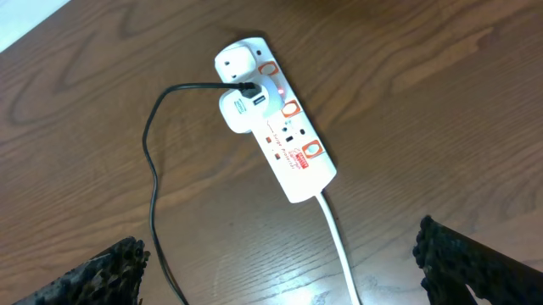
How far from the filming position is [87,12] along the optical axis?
40.6 centimetres

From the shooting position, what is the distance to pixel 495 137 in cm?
30.1

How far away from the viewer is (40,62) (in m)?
0.425

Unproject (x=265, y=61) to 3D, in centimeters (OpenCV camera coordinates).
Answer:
(-0.5, -10.7, 32.8)

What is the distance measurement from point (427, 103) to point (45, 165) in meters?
0.548

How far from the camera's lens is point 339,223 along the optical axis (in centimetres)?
33.6

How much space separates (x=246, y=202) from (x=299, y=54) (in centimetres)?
20.0

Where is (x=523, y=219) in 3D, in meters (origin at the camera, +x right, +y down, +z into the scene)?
(0.276, 0.074, 0.295)

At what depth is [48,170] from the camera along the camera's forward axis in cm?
42.4

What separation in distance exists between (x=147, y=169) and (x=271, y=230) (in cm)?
19.6

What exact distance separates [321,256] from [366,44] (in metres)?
0.264

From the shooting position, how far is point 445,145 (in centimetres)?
31.1

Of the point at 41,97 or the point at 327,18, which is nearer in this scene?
the point at 327,18

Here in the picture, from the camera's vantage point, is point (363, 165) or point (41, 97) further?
point (41, 97)

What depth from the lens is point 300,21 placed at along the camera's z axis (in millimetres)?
344

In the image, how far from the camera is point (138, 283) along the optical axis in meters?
0.092

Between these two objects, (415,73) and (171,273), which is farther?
(171,273)

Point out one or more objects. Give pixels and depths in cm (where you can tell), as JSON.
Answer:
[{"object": "cable", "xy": [151, 162]}, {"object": "socket", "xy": [276, 119], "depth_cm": 32.4}]
